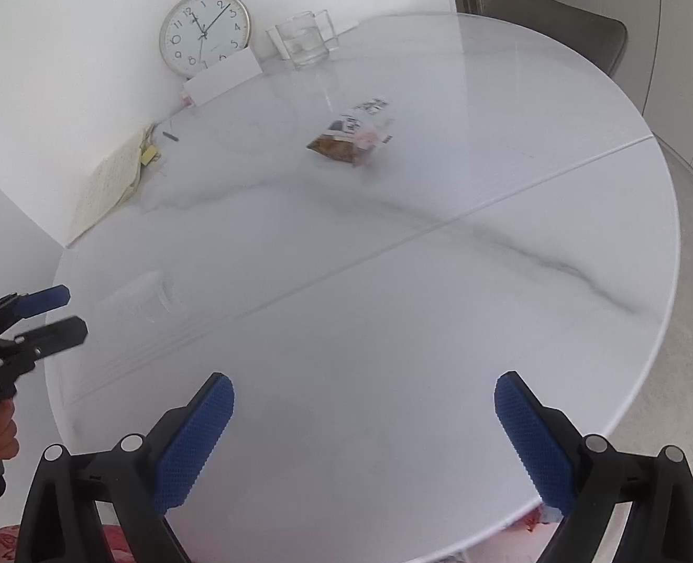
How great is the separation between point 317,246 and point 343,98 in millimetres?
294

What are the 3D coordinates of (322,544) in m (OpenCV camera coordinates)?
(-0.020, 0.185, 0.172)

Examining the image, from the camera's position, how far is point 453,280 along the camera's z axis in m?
0.245

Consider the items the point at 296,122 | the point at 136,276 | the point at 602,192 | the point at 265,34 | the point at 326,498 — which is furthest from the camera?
the point at 265,34

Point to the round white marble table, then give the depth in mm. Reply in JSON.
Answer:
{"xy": [417, 360], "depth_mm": 223}

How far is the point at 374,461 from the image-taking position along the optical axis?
19.6cm

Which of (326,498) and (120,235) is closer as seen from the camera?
(326,498)

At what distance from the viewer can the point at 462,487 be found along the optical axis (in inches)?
6.64

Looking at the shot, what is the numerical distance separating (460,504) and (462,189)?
26.7 cm

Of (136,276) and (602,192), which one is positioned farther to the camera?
(136,276)

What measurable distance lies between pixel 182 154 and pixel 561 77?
27.16 inches

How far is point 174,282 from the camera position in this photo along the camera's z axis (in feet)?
1.153

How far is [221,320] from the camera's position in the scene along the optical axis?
29.8 cm

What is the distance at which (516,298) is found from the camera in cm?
22.1

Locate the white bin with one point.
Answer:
(495, 562)

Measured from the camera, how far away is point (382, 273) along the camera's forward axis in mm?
269

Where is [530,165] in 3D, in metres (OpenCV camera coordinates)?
(0.187, -0.120, 0.277)

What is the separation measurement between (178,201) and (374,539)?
49.7cm

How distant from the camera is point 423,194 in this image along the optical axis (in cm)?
30.0

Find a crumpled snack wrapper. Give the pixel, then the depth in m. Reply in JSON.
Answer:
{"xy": [351, 138], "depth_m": 0.339}
